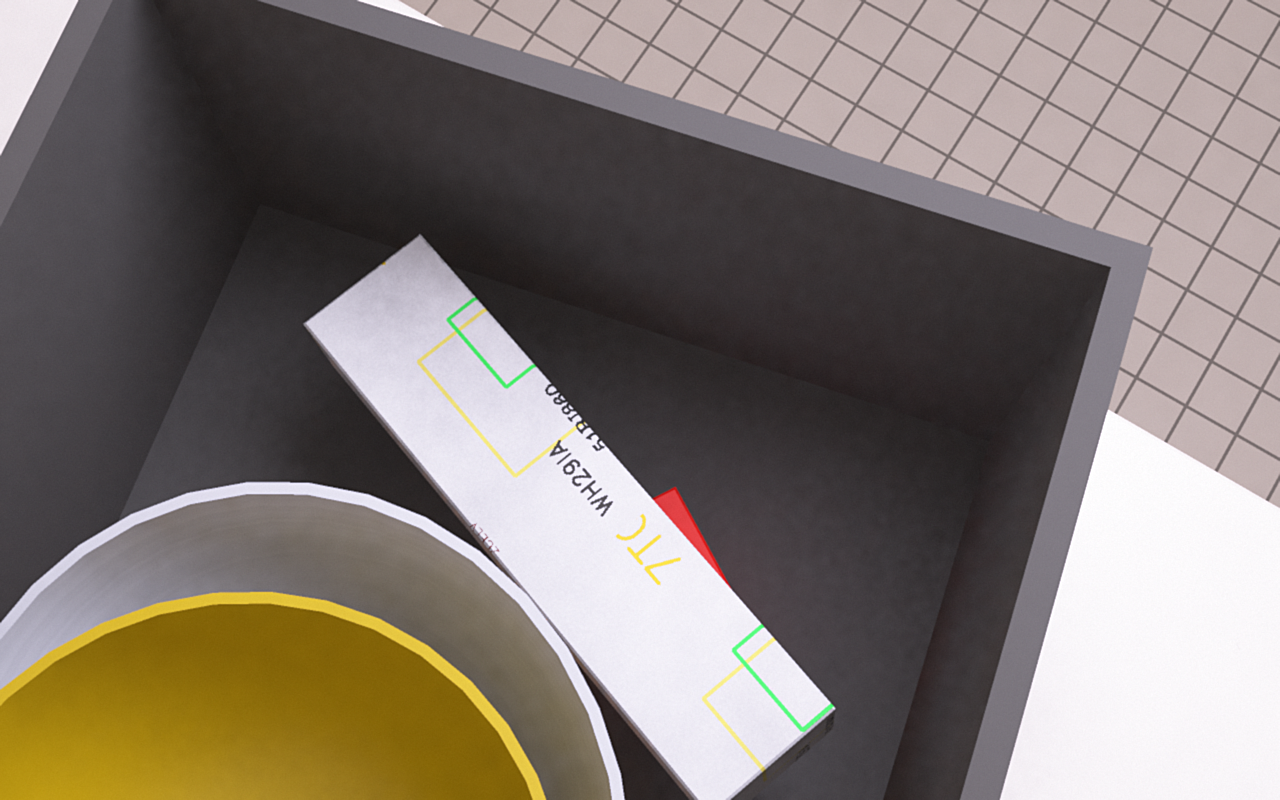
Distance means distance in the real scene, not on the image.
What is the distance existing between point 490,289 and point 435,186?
7.4cm

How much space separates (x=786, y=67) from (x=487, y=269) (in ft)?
3.280

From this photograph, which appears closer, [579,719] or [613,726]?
[579,719]

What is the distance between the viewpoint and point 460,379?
53.2 cm

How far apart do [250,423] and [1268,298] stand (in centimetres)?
112.8

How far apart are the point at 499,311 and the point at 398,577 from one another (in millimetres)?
179

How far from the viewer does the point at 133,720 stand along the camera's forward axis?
45.8cm

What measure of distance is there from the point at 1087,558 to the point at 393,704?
0.266 metres

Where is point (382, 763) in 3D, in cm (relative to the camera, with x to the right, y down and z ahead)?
(-7.1, 10.0, 47.0)

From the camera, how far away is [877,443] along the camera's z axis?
1.999 feet

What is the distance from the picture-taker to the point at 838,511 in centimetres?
60.2

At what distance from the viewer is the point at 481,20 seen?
158.2 cm

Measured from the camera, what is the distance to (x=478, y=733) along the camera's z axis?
1.435ft

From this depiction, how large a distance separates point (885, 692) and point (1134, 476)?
12.0cm

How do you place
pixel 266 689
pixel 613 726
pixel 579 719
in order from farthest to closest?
1. pixel 613 726
2. pixel 266 689
3. pixel 579 719

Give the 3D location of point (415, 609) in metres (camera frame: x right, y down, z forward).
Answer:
(-0.062, 0.058, 0.470)

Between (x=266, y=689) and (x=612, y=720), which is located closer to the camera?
(x=266, y=689)

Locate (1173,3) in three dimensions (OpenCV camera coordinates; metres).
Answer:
(0.495, -0.368, 1.585)

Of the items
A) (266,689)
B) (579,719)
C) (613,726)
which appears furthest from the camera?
(613,726)

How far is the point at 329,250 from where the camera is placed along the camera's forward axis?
2.073ft

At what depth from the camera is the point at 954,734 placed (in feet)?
1.492

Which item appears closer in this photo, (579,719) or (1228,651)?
(579,719)

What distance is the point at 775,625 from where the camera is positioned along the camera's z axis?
23.22 inches
